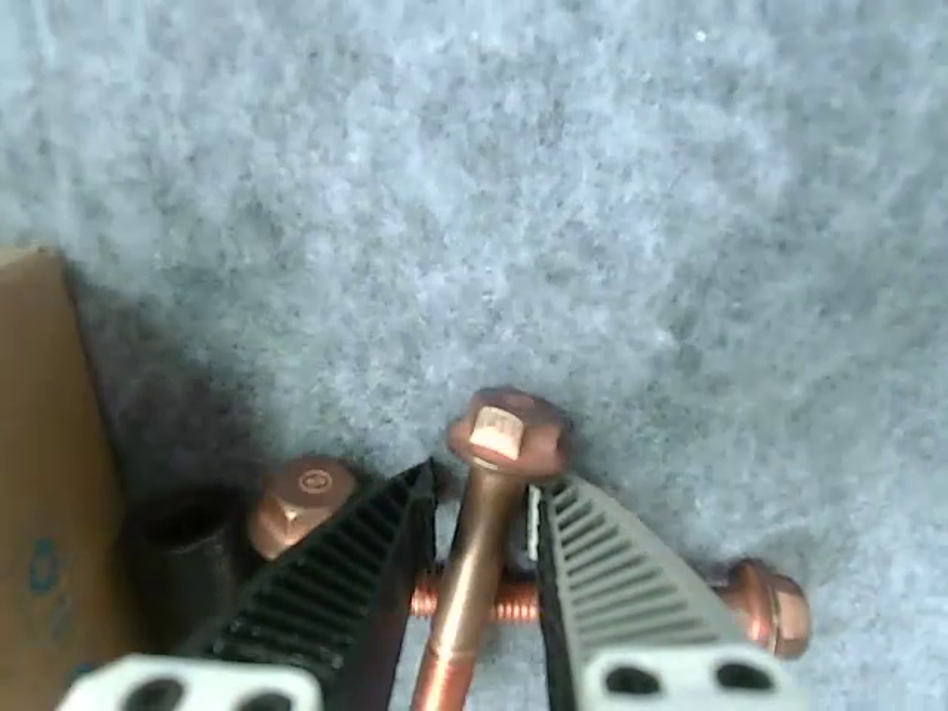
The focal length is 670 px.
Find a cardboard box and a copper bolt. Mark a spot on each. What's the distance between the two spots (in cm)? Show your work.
Cardboard box: pixel (64, 600), depth ≈ 9.6 cm
Copper bolt: pixel (508, 436), depth ≈ 10.2 cm
Offset in the image plane ≈ 6.8 cm
Depth offset = 10.2 − 9.6 = 0.6 cm
Total distance = √(offset in the image plane² + depth offset²) = √(6.8² + 0.6²) = 6.8 cm
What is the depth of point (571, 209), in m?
0.101
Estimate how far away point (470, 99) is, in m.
0.094
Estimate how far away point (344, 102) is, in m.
0.093
